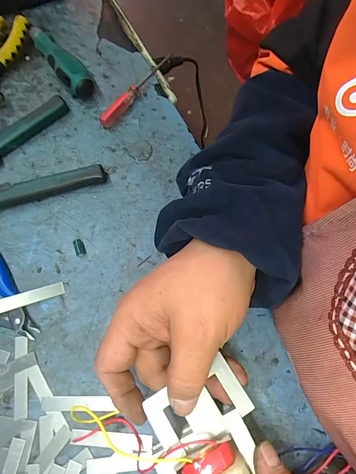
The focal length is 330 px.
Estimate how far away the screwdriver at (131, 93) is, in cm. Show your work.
Edge pixels: (169, 55), (102, 126)
True span across the view ≈ 10.7 cm
Span in the image = sqrt((169 - 102)^2 + (126 - 55)^2) = 98 px
Distance from the camera = focal length * true span / span in the image = 330 * 10.7 / 98 = 36.0 cm
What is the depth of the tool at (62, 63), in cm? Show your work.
Edge pixels: (33, 26), (91, 97)
True span across the view ≈ 10.3 cm
Span in the image = sqrt((91 - 33)^2 + (97 - 26)^2) = 92 px
Distance from the camera = focal length * true span / span in the image = 330 * 10.3 / 92 = 36.9 cm
